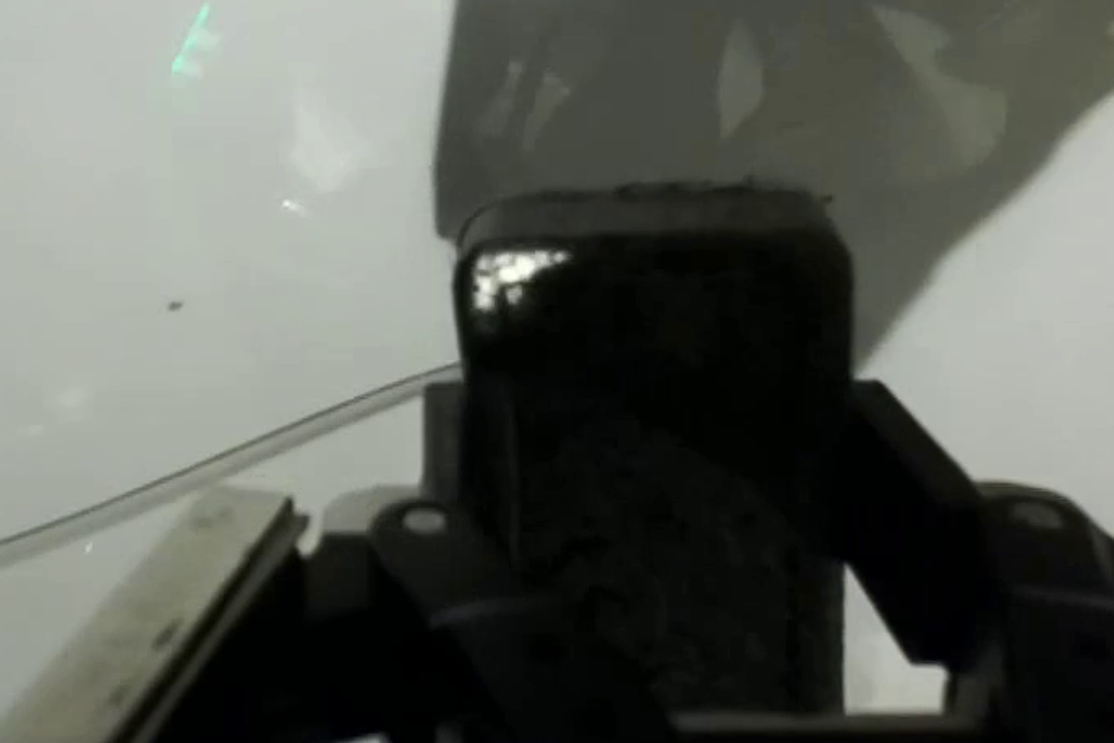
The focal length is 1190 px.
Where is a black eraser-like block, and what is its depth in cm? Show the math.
Pixel: (654, 317)
Edge pixels: (461, 448), (834, 448)
Size in the image = 834 - 461 = 373 px
Physical size ~ 4.7 cm
Distance from the camera = focal length * physical size / size in the image = 1190 * 4.7 / 373 = 15.0 cm
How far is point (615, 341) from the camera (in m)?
0.148
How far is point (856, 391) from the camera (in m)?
0.159
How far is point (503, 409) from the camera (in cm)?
15.0
